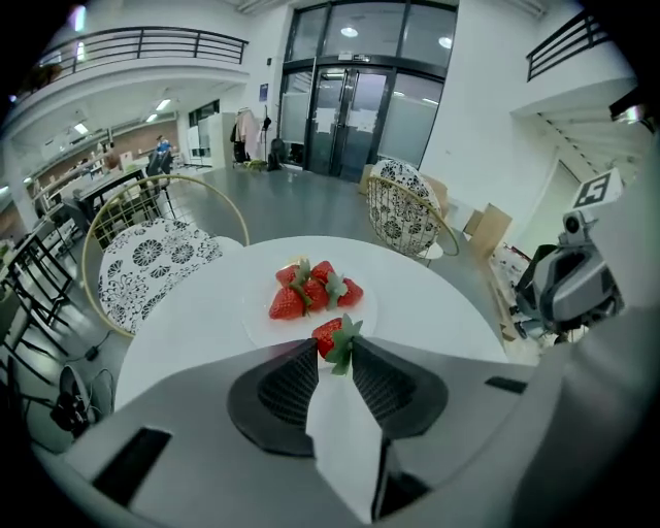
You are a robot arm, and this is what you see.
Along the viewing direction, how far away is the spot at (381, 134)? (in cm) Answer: 249 cm
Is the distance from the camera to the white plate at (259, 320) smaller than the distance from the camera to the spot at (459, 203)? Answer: yes
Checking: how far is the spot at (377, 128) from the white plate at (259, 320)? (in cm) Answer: 367 cm
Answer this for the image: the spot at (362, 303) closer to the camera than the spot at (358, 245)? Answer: yes
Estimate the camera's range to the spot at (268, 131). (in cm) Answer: 274 cm
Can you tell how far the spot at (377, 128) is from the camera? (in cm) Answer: 244 cm
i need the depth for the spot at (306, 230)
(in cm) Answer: 172 cm
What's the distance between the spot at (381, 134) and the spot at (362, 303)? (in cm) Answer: 358 cm
